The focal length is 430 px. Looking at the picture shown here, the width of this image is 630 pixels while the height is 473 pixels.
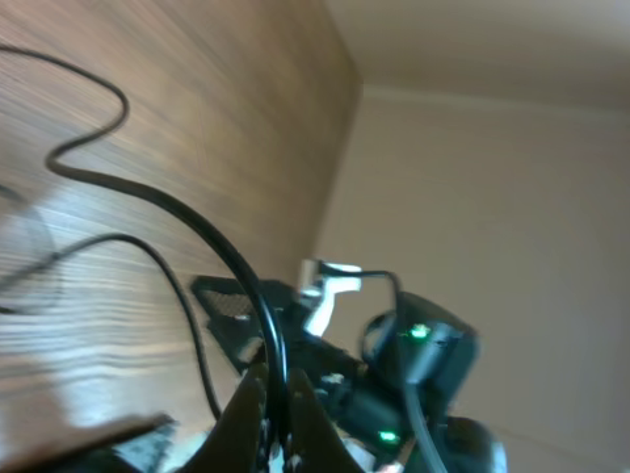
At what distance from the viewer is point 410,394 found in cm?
32.3

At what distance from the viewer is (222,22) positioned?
524 millimetres

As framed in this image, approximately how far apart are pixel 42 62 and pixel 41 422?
0.354 meters

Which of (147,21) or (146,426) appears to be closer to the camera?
(147,21)

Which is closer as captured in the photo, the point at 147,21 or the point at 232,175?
the point at 147,21

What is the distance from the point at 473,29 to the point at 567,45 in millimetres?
146

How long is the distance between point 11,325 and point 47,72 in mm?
226

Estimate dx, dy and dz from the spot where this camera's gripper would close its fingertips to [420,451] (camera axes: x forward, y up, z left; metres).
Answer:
(0.214, -0.119, -0.084)

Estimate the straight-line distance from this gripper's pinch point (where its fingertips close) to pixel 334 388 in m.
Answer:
0.258

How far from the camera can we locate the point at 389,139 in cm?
95.3

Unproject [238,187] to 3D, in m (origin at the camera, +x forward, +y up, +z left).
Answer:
(0.645, 0.075, 0.118)

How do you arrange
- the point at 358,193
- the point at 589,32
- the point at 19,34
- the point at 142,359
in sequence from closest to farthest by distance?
the point at 19,34
the point at 142,359
the point at 589,32
the point at 358,193

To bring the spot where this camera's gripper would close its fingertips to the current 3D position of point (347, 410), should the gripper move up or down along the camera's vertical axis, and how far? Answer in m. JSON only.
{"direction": "down", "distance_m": 0.102}

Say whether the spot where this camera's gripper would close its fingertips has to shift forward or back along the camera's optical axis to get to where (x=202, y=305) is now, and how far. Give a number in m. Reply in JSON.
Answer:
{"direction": "forward", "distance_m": 0.245}

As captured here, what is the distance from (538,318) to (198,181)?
2.213 ft

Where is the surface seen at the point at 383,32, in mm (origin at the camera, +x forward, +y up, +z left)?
(787, 372, -124)

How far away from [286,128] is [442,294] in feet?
1.499

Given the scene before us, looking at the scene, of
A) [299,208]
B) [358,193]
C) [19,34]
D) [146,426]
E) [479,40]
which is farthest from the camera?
[358,193]

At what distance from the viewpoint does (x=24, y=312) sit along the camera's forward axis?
37.3 cm

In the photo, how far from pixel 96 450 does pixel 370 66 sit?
83.3 centimetres

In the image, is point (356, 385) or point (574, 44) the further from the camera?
point (574, 44)

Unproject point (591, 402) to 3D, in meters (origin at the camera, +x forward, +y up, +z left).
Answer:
(0.793, -0.296, -0.490)

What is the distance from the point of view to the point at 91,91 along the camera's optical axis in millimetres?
382

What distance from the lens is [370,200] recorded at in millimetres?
948

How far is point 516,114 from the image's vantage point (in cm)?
88.4

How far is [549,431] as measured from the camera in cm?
80.4

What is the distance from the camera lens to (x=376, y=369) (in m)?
0.337
